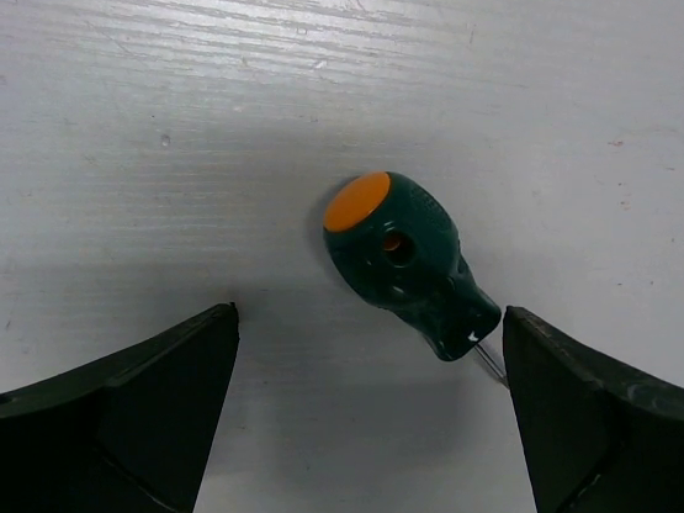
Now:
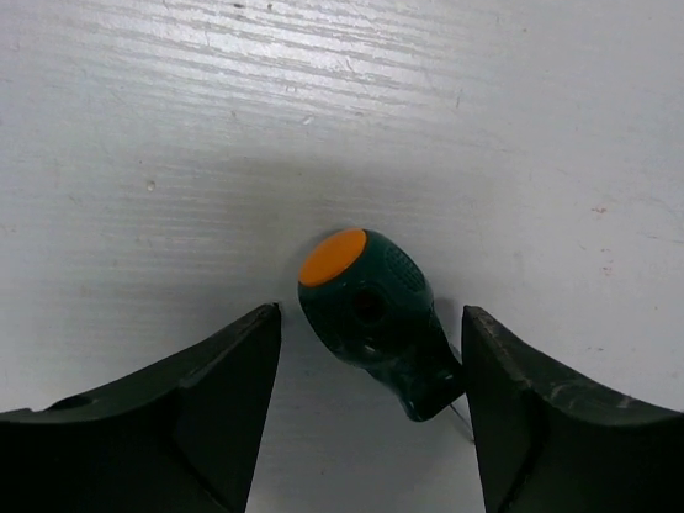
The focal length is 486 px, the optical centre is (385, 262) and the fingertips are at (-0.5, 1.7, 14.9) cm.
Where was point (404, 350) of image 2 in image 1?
[434, 290]
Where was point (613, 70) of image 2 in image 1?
out of view
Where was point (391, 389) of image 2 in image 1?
[420, 329]
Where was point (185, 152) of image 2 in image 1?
[197, 103]
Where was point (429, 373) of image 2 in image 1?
[458, 311]
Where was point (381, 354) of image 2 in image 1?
[410, 295]
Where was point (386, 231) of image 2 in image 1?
[406, 173]
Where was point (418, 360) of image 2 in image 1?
[447, 299]
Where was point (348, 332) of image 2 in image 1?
[377, 275]
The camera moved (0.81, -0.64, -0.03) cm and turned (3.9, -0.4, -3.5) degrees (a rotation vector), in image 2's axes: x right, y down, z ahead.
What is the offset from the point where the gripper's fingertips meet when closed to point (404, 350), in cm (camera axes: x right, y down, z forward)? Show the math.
Same point in image 1: (434, 290)
Lens distortion: small
With the camera's turn undone = (434, 290) rotated by (-3.9, 0.4, 3.5) degrees = (435, 326)
Disparity in x = 435 - 404 = 31 px
Pixels from centre = 435 - 385 = 50 px
Depth = (focal length × move right - pixels from centre × move ahead) / disparity = (486 × 0.81 - 50 × (-0.03)) / 31 = (393.66 - (-1.5)) / 31 = 395.16 / 31 = 12.7 cm
Right of the camera = (x - centre x) × depth / focal length = (404 - 385) × 12.7 / 486 = 0.5 cm
Down from the camera = (y - centre y) × depth / focal length = (350 - 262) × 12.7 / 486 = 2.3 cm
From the fingertips = (right, down, depth) - fingertips = (0.5, 2.3, 12.7) - (-0.5, 1.7, 14.9) = (1.0, 0.6, -2.2) cm
If I closed now, would that point be between the fingertips? maybe
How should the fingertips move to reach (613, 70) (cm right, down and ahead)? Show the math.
Same point in image 1: out of view, so can't triangulate
Depth by eye ≈ 15.4 cm
Right of the camera = (x - centre x) × depth / focal length = (613 - 385) × 15.4 / 486 = 7.2 cm
Down from the camera = (y - centre y) × depth / focal length = (70 - 262) × 15.4 / 486 = -6.1 cm
From the fingertips = (right, down, depth) - fingertips = (7.2, -6.1, 15.4) - (-0.5, 1.7, 14.9) = (7.7, -7.8, 0.5) cm
If I closed now, would that point be between the fingertips? no
